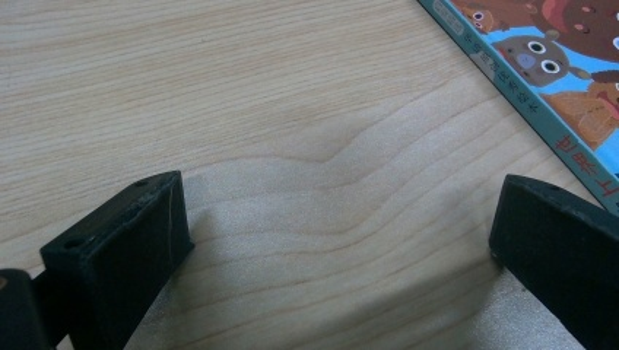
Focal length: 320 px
By what amount is the point at (136,26) deeper than the point at (467,201)?
=> approximately 1.3 inches
is the camera less than 2 inches away from the point at (175,231)
Yes or no?
=> no
Which is farther out, the point at (60,72) or the point at (171,305)?
=> the point at (60,72)
More than 3 inches between the camera and the point at (337,59)? Yes or no?
=> yes
what is distance between the point at (38,140) and the point at (175,231)
=> approximately 3.0 inches
How far back from the lens is the point at (38,140)?
=> approximately 4.4 inches
